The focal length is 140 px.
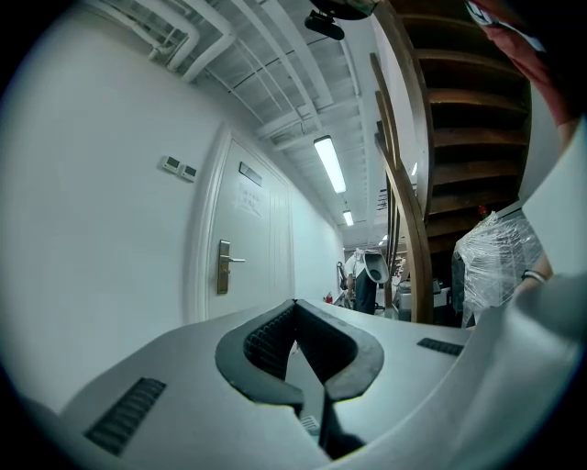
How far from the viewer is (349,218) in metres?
3.98

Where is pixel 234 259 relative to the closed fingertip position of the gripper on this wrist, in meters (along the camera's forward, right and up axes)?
(0.842, -0.447, -0.127)

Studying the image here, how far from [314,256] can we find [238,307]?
1.84 metres

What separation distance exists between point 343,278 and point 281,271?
3.54m

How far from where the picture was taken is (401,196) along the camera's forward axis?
117.0cm

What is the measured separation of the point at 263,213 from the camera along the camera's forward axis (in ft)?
4.63

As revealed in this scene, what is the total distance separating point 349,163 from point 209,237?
8.451 feet

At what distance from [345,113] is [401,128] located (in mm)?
815

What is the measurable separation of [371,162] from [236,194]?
2.23m

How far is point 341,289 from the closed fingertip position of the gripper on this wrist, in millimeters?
5078

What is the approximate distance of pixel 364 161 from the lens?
2257 mm

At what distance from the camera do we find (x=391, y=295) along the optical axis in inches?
107.37

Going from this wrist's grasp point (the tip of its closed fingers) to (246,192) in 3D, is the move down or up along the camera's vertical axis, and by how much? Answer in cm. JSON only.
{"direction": "up", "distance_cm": 44.5}

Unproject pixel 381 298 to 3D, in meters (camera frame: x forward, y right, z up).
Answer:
(3.292, 2.391, -1.786)

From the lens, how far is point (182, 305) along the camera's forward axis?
0.60 m

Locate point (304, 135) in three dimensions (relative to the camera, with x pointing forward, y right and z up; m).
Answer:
(1.473, 0.111, 1.204)

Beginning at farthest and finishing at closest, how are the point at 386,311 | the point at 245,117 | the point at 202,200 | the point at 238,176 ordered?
the point at 386,311 → the point at 245,117 → the point at 238,176 → the point at 202,200

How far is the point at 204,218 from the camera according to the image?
812mm

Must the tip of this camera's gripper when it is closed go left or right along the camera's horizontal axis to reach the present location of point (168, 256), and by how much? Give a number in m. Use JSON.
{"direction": "left", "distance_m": 0.690}

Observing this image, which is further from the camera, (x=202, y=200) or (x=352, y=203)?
(x=352, y=203)

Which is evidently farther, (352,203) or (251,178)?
(352,203)

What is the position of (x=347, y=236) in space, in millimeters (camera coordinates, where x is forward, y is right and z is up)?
(5143, 2010, -70)

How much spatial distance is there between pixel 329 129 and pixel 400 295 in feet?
7.86

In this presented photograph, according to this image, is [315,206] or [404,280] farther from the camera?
[315,206]

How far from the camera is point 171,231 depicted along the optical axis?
626mm

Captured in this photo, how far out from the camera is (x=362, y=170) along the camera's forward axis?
8.191 feet

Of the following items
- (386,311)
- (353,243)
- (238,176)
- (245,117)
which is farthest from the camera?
(353,243)
